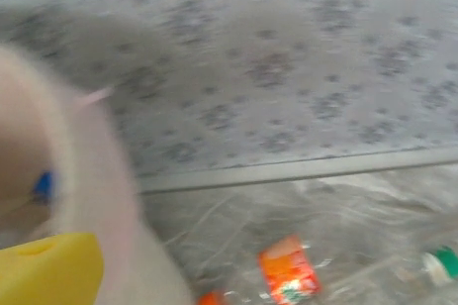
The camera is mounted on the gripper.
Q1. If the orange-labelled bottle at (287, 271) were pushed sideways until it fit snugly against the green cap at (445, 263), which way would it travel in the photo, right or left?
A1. Right

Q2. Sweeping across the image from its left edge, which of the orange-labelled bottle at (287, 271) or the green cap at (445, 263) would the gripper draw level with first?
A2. The orange-labelled bottle

